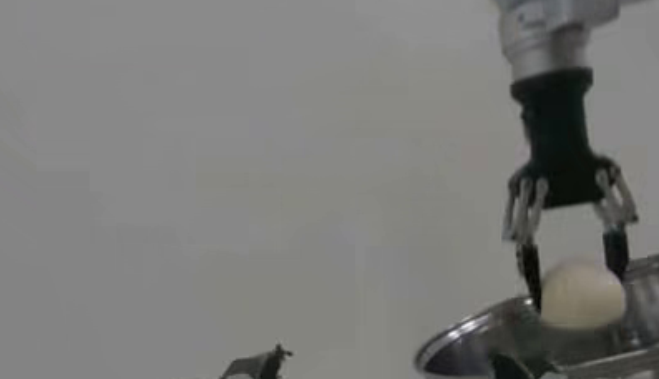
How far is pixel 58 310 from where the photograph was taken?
2.027 feet

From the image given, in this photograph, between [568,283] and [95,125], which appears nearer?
[568,283]

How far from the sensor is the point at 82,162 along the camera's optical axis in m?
0.63

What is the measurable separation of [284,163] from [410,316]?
244 mm

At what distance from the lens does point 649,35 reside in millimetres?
775

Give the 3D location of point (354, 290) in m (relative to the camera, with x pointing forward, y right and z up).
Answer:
(0.663, 0.031, -0.123)

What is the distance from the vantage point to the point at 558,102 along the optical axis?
411 millimetres

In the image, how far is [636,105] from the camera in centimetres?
76.0

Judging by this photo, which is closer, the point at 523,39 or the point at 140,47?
the point at 523,39

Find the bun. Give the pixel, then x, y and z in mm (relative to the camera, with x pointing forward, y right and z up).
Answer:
[583,295], at (411, 199, -82)

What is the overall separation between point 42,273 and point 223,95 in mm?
285

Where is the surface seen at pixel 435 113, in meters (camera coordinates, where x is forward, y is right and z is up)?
(0.692, 0.135, 0.094)

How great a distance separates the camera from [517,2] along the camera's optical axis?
0.41m

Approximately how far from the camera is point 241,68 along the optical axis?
66.0 centimetres

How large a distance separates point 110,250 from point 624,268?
0.53 metres

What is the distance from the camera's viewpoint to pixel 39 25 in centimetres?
63.1

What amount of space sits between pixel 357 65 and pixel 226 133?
0.18 meters
